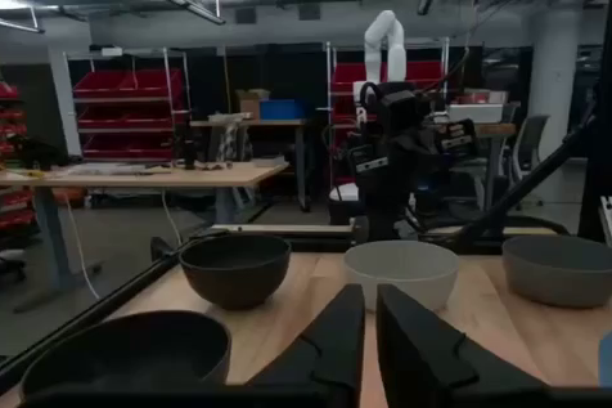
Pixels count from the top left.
Query: How far off are the gripper fingertips from the black bowl near (237, 281) (meters)?
Result: 0.430
